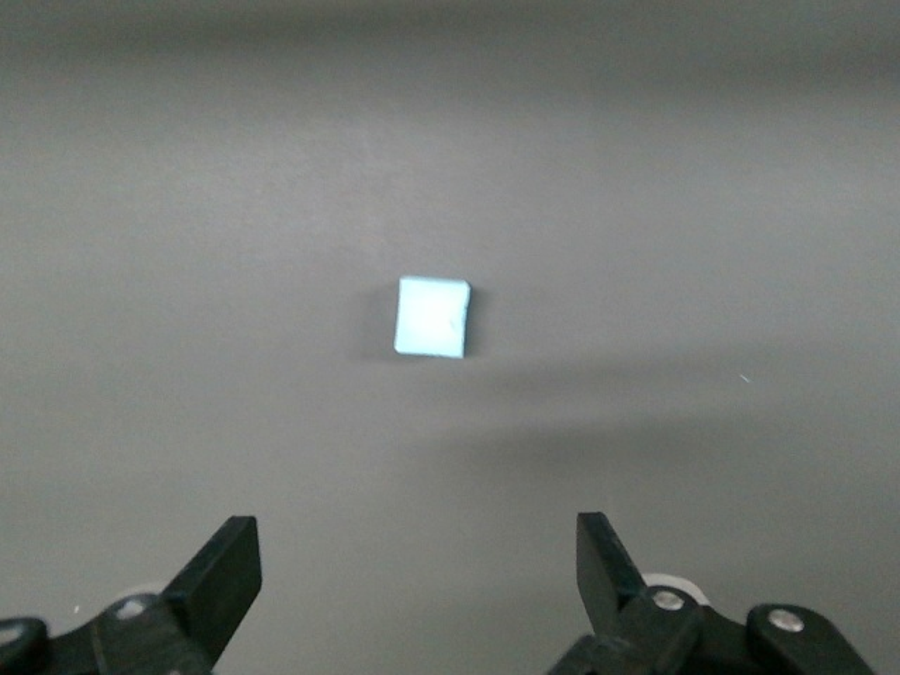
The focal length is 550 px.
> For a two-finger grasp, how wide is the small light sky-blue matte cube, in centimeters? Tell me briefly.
5.7 cm
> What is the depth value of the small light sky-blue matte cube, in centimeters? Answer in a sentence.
The small light sky-blue matte cube sits about 47.0 cm away.
